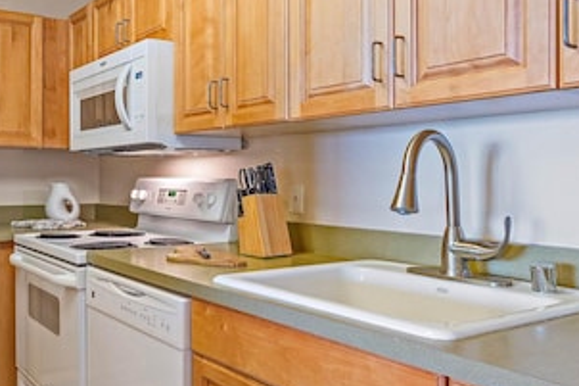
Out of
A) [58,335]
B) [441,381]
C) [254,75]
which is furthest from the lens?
[58,335]

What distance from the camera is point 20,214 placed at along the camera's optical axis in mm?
3395

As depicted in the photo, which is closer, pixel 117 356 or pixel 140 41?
pixel 117 356

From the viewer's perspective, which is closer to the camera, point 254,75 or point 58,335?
point 254,75

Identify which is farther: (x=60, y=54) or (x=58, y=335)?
(x=60, y=54)

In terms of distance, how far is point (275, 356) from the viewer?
1326 millimetres

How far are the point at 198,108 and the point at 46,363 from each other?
1212 millimetres

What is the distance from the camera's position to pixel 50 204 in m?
3.23

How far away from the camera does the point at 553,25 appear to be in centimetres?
119

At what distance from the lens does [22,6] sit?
3.38 metres

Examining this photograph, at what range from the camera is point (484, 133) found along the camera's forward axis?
171cm

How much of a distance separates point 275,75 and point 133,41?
1002mm

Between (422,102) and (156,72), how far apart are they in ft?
3.85

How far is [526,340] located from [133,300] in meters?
1.10

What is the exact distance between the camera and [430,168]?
1819 mm

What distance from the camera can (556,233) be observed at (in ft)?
5.13

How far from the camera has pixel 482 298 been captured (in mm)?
1515

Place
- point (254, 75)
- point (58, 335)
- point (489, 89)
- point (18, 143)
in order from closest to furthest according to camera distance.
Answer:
point (489, 89)
point (254, 75)
point (58, 335)
point (18, 143)

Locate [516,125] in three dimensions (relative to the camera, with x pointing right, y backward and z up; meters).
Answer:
(0.57, -1.64, 0.17)

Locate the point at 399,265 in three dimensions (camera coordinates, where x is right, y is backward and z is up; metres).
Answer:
(0.30, -1.80, -0.20)

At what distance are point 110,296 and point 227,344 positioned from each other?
614mm

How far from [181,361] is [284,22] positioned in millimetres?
978

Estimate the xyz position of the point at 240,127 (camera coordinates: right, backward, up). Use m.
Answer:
(-0.17, -1.99, 0.21)
